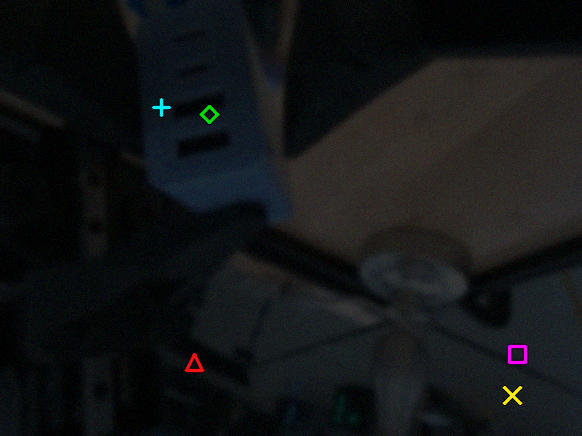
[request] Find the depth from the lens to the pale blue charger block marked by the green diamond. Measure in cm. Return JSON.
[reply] {"estimate_cm": 8.5}
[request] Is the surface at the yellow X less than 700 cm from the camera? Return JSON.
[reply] {"estimate": true}
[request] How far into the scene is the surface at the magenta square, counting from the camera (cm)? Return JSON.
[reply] {"estimate_cm": 262.6}
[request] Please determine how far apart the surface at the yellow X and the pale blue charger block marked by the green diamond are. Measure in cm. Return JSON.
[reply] {"estimate_cm": 391.3}
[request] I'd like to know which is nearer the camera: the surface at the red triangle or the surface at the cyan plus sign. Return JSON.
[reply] {"estimate": "surface at the cyan plus sign"}
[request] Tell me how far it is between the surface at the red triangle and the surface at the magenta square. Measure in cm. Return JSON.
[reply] {"estimate_cm": 247.4}
